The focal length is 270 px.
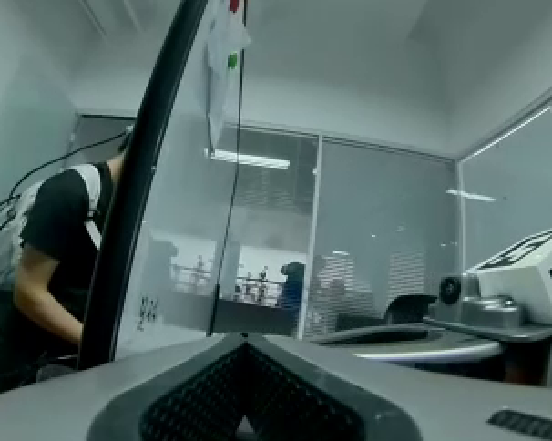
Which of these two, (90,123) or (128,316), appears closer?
(128,316)

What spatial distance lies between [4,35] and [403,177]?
3311mm

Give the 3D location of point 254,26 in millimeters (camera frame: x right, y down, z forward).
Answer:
(-171, -1898, 2313)

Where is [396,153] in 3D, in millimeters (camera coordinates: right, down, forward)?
(1031, -550, 2237)

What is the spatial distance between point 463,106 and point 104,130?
3.24 meters

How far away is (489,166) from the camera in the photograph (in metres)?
1.91

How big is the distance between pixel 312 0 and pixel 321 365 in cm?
293.7

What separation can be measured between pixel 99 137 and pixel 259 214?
62.07 inches

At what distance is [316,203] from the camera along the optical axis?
210.2cm

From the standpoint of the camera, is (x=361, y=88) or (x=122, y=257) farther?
(x=361, y=88)

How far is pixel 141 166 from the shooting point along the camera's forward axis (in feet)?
0.45

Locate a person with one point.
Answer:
[50, 259]

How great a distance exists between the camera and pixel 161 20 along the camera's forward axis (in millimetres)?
2267

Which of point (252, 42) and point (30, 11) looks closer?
point (30, 11)

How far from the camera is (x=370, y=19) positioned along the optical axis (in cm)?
225.9

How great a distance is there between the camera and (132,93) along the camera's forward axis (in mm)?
2118

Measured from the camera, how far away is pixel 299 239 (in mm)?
2054

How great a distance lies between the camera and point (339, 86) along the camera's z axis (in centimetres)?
228.9
